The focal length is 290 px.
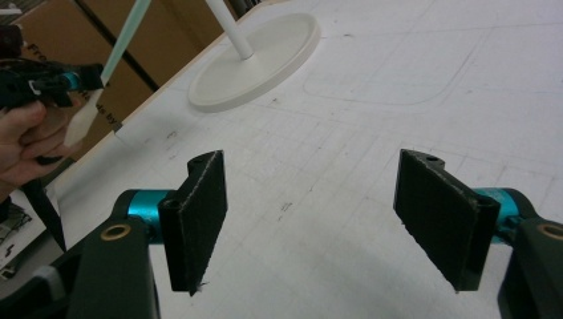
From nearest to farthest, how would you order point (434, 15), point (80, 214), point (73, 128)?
1. point (434, 15)
2. point (73, 128)
3. point (80, 214)

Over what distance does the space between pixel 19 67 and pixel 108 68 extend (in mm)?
97

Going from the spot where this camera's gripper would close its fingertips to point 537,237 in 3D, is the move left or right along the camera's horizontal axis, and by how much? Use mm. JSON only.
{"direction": "right", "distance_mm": 44}

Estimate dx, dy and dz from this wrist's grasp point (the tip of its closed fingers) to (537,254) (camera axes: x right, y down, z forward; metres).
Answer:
(0.040, 0.012, -0.057)

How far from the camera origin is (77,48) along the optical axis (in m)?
1.546

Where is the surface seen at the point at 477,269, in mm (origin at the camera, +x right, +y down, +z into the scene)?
(47, 26, 68)

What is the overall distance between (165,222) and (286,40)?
1.179ft

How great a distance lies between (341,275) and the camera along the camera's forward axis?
0.155 meters

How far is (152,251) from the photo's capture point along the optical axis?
240mm

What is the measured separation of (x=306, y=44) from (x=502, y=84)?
21.5 centimetres

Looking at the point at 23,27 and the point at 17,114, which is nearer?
the point at 17,114

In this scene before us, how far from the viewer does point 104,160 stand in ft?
1.431

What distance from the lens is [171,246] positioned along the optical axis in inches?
2.78

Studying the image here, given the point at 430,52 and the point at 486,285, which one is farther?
the point at 430,52

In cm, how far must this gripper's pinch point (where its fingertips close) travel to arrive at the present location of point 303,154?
12.3

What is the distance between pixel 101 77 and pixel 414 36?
0.309m

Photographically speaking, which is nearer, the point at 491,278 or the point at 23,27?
the point at 491,278

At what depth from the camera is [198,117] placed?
377mm

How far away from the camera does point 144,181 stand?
331 mm

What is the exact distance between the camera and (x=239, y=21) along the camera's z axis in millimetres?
618

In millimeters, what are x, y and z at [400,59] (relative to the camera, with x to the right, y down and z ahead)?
(107, -90, 258)

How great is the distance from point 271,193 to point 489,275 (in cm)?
14.0

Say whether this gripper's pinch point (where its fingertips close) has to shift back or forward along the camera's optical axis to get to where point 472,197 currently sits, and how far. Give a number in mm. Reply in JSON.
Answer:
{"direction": "back", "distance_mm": 45}

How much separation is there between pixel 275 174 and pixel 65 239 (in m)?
0.274

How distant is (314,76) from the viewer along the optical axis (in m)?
0.308

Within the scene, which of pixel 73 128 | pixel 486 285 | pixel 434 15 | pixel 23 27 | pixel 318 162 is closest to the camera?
pixel 486 285

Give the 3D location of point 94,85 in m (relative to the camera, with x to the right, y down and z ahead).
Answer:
(-0.186, -0.073, 0.285)
